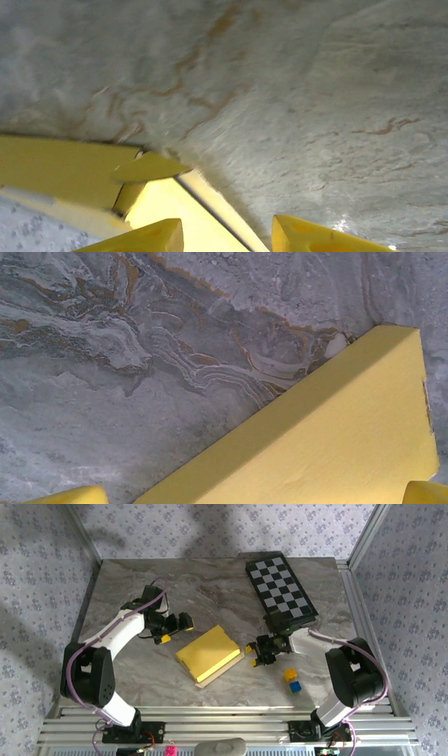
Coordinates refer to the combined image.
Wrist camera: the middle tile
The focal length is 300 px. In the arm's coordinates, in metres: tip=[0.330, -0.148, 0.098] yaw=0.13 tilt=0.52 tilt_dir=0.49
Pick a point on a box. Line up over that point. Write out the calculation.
Box: at (306, 463)
Going straight down, the gripper lands at: (181, 415)
Gap right in the image ≈ 0.063 m
Gap up in the image ≈ -0.029 m
Image right, in the arm's axes = (cos(yaw), sin(yaw)) = (cos(0.13), sin(0.13)) = (0.992, 0.130)
Image up, in the arm's axes = (-sin(yaw), cos(yaw)) = (-0.130, 0.992)
Move = gap right × image right + gap up × image up = 0.063 × (0.992, 0.130) + (-0.029) × (-0.130, 0.992) = (0.066, -0.021) m
Target = tip + move = (0.330, -0.148) + (0.066, -0.021) = (0.396, -0.169) m
Distance to move = √(0.066² + (-0.021)²) = 0.069 m
Lined up before moving (within 0.02 m)? 0.069 ≥ 0.02, so no
